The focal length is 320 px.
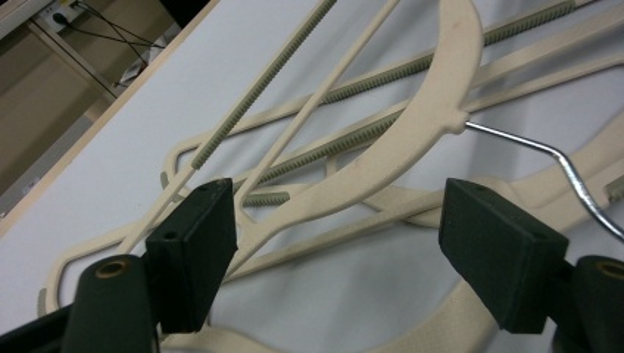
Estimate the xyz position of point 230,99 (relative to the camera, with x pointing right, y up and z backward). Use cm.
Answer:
(-7.2, 6.8, -28.1)

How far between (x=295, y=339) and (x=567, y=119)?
161 millimetres

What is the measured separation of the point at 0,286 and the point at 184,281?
0.952 ft

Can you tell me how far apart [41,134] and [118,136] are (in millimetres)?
1331

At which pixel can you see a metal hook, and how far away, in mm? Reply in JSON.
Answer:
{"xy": [559, 158], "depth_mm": 139}

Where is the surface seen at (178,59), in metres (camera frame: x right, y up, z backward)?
(-0.160, 0.141, -0.381)

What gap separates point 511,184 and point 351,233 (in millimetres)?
74

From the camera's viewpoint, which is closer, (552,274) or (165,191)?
(552,274)

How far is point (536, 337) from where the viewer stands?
8.9 centimetres

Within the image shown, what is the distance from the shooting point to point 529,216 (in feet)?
0.24

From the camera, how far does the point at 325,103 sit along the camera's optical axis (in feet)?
0.74

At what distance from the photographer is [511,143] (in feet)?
0.50

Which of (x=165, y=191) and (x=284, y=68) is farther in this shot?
(x=284, y=68)

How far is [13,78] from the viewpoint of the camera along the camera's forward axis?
118.7 centimetres

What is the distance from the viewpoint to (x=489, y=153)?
0.507 ft

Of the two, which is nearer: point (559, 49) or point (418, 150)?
point (418, 150)

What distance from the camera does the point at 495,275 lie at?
0.243 feet

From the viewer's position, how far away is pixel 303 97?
0.23 m
